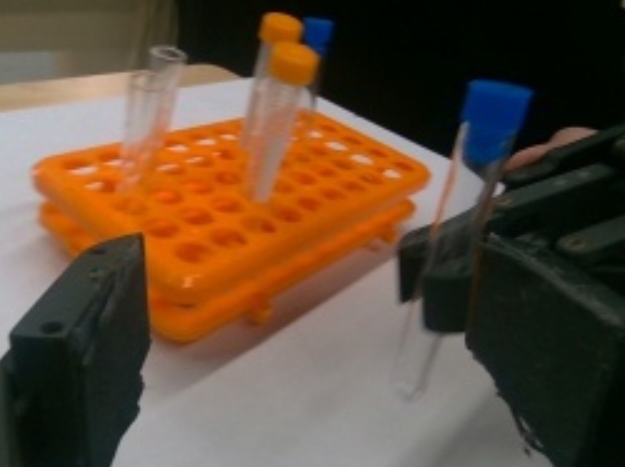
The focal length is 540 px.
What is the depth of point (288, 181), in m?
0.321
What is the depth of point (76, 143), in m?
0.410
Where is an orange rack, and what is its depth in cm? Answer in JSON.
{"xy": [233, 245], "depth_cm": 26.2}
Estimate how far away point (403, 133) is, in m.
1.235
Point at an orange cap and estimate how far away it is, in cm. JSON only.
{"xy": [293, 58], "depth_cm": 23.9}
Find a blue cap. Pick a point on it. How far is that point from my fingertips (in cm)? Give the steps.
Where the fingertips would meet: pixel (302, 274), depth: about 11.2 cm
Blue cap: pixel (496, 98), depth: about 14.6 cm
Forward = object depth - fingertip depth = 14.6 - 11.2 = 3.4 cm
Right of the fingertips: about 5.6 cm
Down from the fingertips: about -4.7 cm
Distance = sqrt(forward^2 + right^2 + down^2) = sqrt(3.4^2 + 5.6^2 + (-4.7)^2) = 8.1 cm
